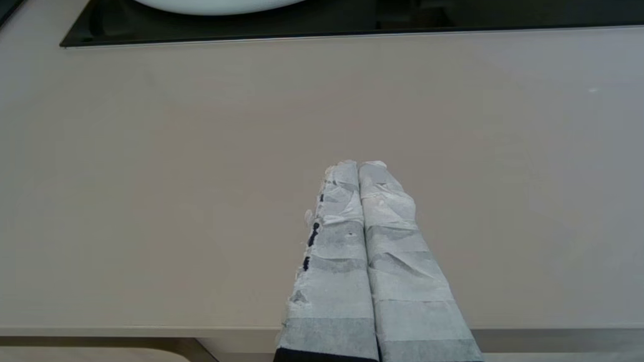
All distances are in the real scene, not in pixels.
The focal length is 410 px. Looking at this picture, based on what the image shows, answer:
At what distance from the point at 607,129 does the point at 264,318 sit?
0.931 feet

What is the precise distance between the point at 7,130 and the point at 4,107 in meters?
0.03

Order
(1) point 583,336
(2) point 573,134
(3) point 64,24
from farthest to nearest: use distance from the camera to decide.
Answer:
(3) point 64,24, (2) point 573,134, (1) point 583,336

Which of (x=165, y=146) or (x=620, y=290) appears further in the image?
(x=165, y=146)

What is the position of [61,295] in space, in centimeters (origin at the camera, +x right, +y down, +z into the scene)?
(-16.4, 7.2, 25.1)

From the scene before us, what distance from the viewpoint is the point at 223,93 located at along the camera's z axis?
13.97 inches

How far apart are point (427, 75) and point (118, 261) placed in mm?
280

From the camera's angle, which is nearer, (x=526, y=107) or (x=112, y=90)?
(x=526, y=107)

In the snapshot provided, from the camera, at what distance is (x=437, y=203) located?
274mm

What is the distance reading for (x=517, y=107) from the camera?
323 millimetres

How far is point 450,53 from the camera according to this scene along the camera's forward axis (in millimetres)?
368

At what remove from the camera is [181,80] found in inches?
14.51

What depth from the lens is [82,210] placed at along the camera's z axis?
289 millimetres

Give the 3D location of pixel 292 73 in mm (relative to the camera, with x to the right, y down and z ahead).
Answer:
(-26, -95, 364)

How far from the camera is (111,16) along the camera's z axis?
0.43m

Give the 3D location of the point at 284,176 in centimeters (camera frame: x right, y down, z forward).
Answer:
(-2.7, -0.3, 29.6)

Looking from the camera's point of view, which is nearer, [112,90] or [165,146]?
[165,146]

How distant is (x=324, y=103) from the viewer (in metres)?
0.34

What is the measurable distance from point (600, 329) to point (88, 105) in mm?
410

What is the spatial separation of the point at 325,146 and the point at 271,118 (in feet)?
0.18

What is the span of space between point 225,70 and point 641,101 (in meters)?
0.34

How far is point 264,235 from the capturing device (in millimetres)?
267

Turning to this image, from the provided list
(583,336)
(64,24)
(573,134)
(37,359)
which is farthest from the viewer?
(64,24)
